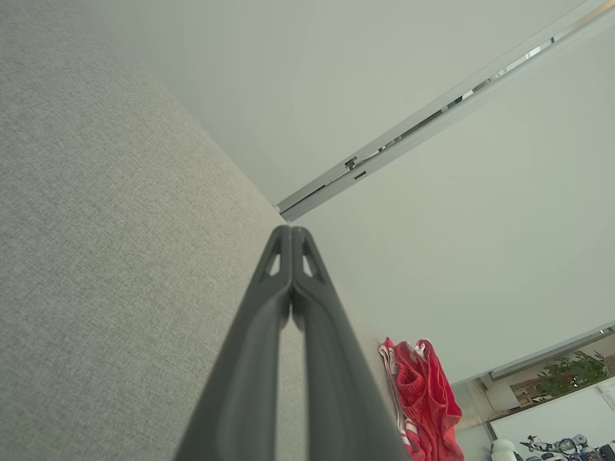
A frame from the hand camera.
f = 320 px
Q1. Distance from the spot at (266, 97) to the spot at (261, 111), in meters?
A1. 0.036m.

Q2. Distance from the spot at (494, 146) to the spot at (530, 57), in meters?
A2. 0.213m.

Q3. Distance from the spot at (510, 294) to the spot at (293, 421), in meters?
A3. 1.101m.

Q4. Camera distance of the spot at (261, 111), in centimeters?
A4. 77.0cm.

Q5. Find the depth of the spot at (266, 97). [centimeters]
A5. 75.2cm.

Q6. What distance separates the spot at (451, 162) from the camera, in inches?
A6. 33.9in.

